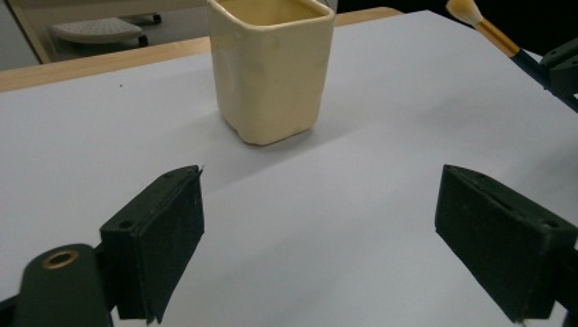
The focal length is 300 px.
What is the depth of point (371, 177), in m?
0.256
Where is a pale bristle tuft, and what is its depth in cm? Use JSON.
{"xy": [470, 17], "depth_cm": 17.2}
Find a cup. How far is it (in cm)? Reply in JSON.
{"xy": [271, 34], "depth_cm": 19.6}
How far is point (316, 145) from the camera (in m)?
0.282
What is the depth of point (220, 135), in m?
0.281
